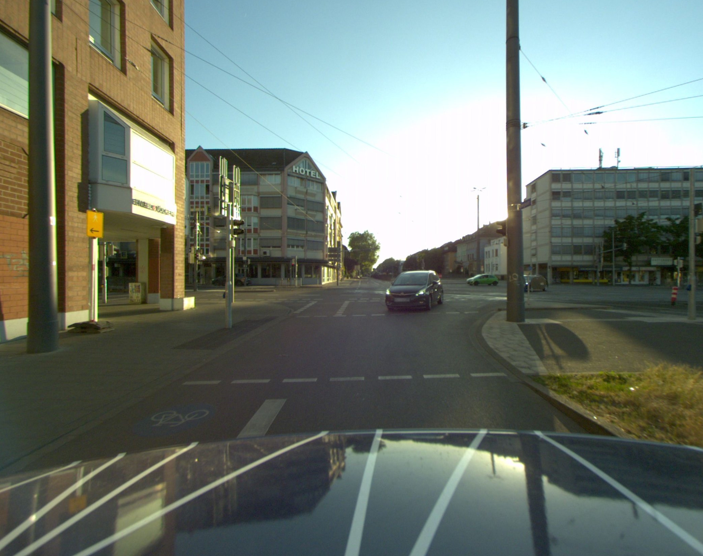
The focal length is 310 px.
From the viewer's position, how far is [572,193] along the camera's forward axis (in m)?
49.1

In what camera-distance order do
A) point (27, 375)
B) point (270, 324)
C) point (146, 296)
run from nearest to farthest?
point (27, 375) < point (270, 324) < point (146, 296)

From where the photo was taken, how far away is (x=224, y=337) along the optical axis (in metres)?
8.61

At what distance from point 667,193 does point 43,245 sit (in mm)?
72899

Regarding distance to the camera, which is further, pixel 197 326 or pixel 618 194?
pixel 618 194

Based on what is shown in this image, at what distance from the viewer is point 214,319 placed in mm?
11489

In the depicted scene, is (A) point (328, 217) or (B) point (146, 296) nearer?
(B) point (146, 296)

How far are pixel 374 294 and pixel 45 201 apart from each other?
61.1 ft

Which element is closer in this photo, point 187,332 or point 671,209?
point 187,332

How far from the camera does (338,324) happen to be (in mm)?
10332

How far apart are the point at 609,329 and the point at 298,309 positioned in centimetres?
1194

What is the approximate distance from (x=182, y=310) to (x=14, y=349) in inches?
218

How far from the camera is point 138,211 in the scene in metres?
10.0

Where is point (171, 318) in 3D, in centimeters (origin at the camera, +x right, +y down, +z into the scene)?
(-615, 140, 1134)

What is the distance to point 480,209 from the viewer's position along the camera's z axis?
4391cm

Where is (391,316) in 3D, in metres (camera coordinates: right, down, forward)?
(1.63, 1.49, 11.96)

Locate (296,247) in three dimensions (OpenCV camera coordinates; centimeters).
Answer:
(-772, -438, 4538)

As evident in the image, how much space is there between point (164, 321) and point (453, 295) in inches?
677

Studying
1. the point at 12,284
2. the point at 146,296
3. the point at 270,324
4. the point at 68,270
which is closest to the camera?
the point at 12,284

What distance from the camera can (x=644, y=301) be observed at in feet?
51.9

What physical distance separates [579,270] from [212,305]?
56.6 m

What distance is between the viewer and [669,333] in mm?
7109

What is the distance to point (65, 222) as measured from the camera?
8331 millimetres
